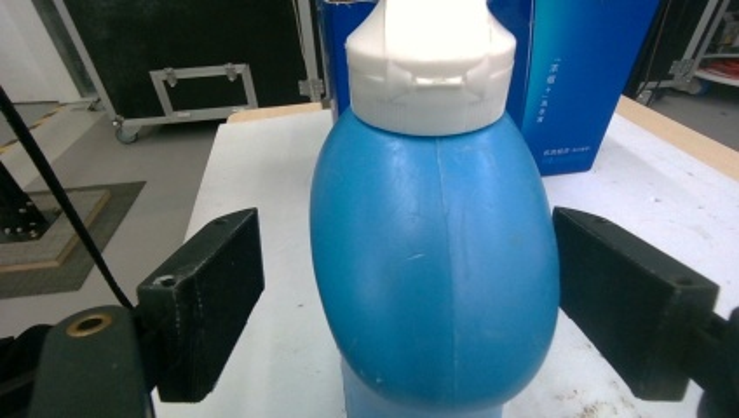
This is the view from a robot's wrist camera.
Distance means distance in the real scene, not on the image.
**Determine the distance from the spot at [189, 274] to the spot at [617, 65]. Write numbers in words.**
Thirty-six centimetres.

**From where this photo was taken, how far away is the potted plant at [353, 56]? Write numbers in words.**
Not in this picture.

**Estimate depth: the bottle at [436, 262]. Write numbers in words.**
Six centimetres.

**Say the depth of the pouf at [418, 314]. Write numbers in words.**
Not in this picture.

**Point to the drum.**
Not in the image.

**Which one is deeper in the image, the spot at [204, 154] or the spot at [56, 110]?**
The spot at [56, 110].

